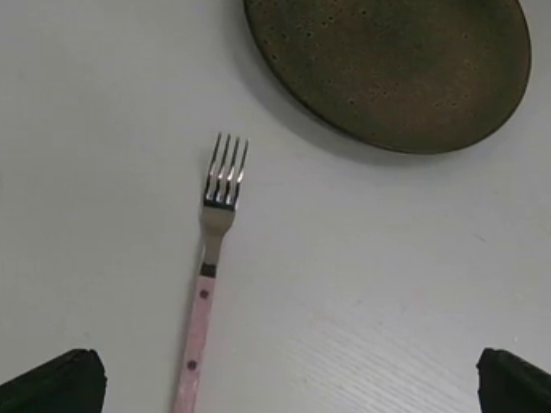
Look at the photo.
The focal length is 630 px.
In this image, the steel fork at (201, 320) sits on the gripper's left.
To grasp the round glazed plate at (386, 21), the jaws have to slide right.
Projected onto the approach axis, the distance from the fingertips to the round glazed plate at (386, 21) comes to 40 centimetres.
